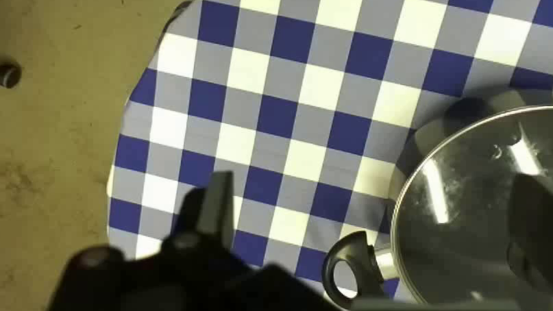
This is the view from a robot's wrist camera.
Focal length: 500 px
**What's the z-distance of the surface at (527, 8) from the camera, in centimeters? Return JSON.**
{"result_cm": 48}

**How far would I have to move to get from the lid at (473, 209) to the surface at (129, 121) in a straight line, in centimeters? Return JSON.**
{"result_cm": 40}

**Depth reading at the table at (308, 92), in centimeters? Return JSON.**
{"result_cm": 54}

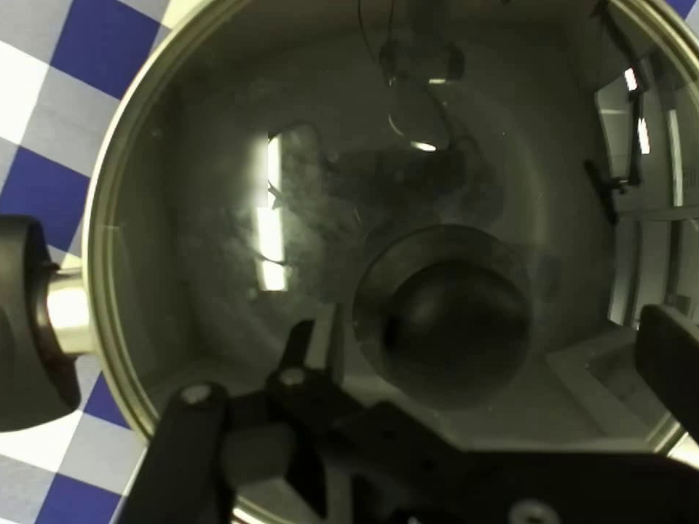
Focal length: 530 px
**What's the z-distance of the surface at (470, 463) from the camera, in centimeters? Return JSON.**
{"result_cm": 8}

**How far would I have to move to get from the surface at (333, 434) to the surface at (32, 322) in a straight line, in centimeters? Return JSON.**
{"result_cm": 15}

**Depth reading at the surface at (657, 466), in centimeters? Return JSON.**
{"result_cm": 9}

